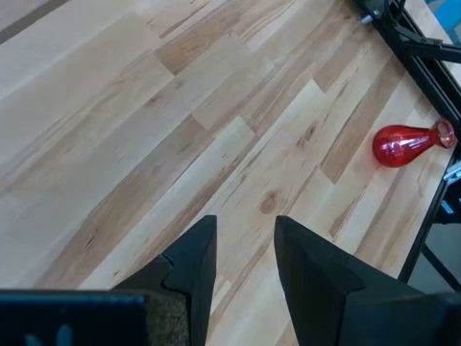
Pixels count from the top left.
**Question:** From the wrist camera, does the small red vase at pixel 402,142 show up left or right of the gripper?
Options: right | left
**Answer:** right

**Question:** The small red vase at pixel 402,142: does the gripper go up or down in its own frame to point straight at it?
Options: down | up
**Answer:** down

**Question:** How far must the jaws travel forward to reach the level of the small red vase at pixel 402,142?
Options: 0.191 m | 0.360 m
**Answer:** 0.360 m

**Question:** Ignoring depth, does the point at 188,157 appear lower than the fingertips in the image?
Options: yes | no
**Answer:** no

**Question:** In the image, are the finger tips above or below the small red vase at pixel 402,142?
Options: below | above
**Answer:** below

